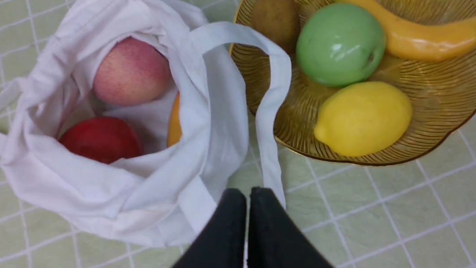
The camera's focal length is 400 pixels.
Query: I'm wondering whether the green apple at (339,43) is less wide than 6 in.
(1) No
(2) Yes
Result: 2
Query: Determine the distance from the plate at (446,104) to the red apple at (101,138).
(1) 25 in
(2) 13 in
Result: 2
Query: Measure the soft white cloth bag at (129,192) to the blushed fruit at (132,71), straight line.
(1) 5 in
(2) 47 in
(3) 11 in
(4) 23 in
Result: 1
